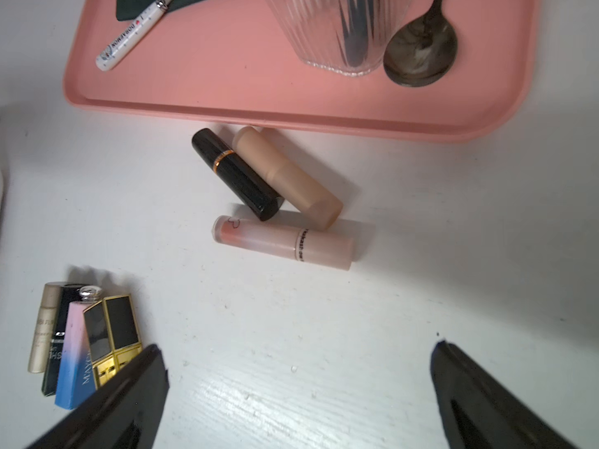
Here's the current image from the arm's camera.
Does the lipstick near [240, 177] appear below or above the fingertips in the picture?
above
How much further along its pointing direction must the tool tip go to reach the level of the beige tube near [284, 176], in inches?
about 3.9 in
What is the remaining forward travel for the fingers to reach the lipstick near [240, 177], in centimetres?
about 10.7 cm
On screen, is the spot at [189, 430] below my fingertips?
yes
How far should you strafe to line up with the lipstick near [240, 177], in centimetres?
left by 4.0 cm
